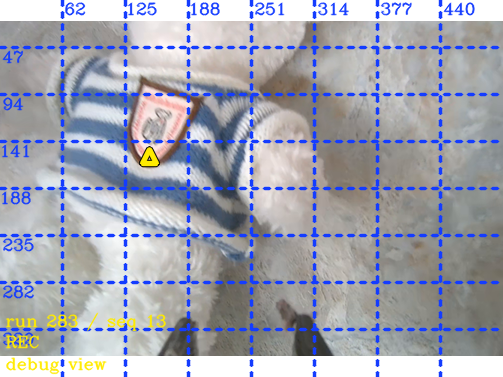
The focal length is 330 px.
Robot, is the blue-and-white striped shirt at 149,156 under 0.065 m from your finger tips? no
